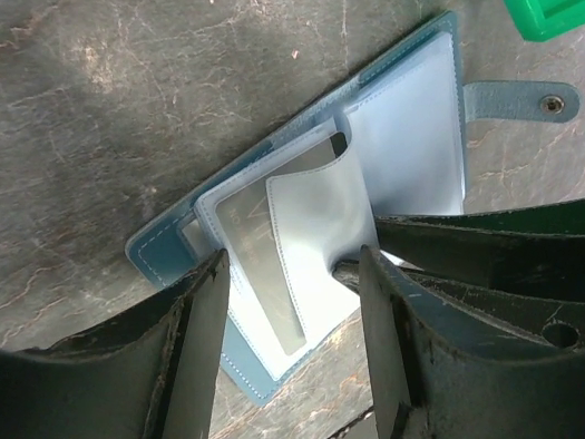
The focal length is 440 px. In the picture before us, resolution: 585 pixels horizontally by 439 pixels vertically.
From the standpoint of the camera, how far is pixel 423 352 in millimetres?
74

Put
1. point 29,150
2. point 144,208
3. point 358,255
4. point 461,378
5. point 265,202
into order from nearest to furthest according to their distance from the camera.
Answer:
point 461,378 → point 29,150 → point 144,208 → point 265,202 → point 358,255

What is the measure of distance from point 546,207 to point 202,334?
5.11 inches

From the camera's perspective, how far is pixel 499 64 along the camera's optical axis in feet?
0.738

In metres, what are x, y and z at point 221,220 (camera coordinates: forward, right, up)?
(0.145, -0.024, 0.000)

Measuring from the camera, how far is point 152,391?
71mm

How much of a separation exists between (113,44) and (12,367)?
9.0 cm

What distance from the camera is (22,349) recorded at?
0.397 ft

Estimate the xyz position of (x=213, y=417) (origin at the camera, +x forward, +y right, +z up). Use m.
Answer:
(0.188, -0.034, -0.084)

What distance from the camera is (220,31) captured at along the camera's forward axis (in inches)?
4.87

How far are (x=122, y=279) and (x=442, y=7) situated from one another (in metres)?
0.165

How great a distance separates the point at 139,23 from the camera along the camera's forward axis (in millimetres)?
110

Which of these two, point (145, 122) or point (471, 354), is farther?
point (145, 122)

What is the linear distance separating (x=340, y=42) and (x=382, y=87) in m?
0.025

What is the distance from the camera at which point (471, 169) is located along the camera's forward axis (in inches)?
9.77

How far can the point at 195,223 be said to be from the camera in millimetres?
143

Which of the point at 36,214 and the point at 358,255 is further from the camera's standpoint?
the point at 358,255

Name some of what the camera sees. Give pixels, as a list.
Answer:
- clear pocket (259, 242)
